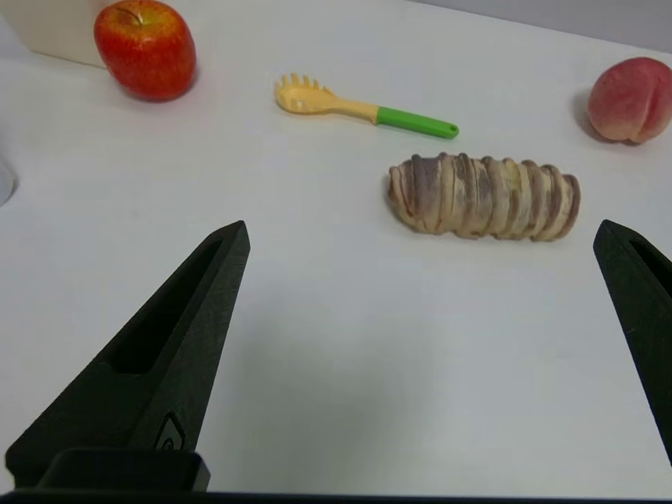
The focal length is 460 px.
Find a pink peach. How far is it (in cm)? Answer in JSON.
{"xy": [633, 99], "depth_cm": 38.3}
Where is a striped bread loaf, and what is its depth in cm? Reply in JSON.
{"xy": [484, 197], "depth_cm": 33.8}
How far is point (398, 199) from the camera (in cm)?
34.5
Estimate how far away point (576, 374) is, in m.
0.312
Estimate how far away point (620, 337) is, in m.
0.329
